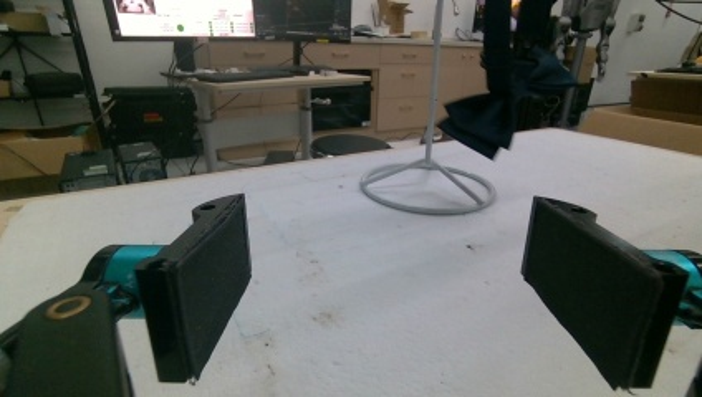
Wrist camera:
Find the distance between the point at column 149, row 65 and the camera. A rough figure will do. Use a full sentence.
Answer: The z-distance from the camera to the point at column 149, row 65 is 2.6 m.
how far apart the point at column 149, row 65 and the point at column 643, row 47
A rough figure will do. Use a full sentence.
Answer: The distance of the point at column 149, row 65 from the point at column 643, row 47 is about 4.3 m.
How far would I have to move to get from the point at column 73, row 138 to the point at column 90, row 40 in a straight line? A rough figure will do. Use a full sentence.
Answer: Between the point at column 73, row 138 and the point at column 90, row 40, the distance is 0.9 m.
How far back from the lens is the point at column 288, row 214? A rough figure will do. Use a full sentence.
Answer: The point at column 288, row 214 appears at a camera distance of 0.3 m.
